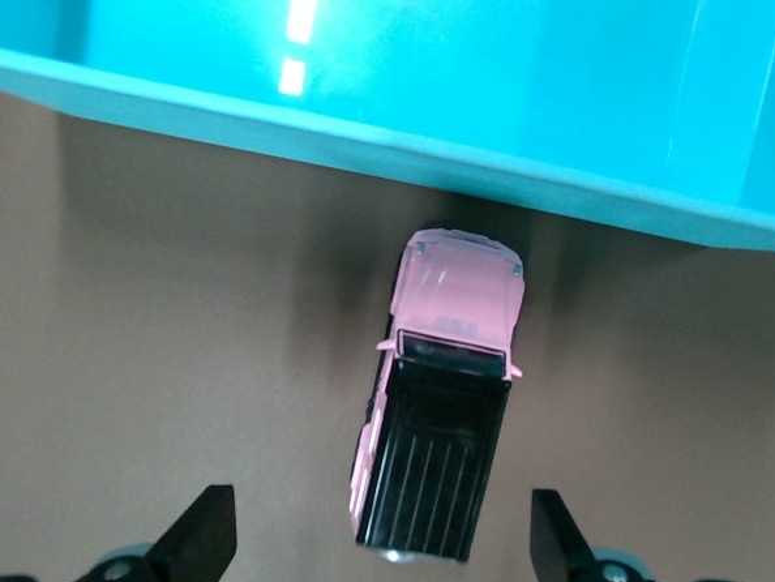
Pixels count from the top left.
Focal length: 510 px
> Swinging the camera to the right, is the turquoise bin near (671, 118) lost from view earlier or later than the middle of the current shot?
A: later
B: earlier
A
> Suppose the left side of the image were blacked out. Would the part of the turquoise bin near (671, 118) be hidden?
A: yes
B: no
B
